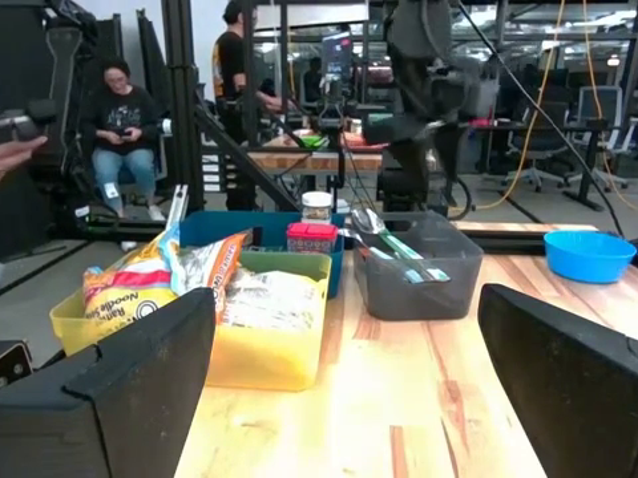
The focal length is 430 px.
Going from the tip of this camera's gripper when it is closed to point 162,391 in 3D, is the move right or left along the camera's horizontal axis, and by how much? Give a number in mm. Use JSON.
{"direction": "left", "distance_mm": 38}

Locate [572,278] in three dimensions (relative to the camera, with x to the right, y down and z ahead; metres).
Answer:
(0.368, 0.057, 0.629)

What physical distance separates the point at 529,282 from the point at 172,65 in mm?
630

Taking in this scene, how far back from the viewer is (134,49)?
3324mm

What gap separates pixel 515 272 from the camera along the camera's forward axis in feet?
2.14

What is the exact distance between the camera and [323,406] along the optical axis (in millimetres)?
376

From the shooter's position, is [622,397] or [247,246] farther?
[247,246]

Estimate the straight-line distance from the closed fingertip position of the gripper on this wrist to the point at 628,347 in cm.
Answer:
5.6

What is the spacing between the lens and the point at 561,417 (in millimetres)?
86

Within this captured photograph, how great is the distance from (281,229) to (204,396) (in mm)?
333

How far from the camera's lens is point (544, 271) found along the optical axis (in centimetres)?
65.9

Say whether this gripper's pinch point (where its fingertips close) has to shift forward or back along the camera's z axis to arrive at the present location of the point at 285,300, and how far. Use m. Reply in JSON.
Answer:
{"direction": "forward", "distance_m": 0.269}

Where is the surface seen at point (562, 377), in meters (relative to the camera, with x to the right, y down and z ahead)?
(0.047, 0.027, 0.083)

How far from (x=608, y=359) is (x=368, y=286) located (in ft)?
1.45

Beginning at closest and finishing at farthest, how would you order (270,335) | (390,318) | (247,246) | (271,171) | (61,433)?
(61,433)
(270,335)
(390,318)
(247,246)
(271,171)

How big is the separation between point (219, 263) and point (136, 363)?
31.3 cm

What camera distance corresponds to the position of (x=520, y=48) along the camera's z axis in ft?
12.15

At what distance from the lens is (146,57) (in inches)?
130.28

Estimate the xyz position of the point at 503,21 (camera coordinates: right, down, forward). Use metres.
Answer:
(1.549, -1.829, 3.619)

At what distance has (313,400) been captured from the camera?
384 mm

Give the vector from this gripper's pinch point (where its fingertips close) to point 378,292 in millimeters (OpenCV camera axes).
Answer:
(59, 45, 397)

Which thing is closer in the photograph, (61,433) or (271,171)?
(61,433)

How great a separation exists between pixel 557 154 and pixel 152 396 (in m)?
4.75

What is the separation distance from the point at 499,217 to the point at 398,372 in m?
3.12

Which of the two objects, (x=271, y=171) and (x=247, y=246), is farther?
(x=271, y=171)

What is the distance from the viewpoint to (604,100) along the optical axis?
3.62 metres

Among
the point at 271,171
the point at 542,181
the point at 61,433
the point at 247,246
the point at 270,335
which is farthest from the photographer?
the point at 542,181
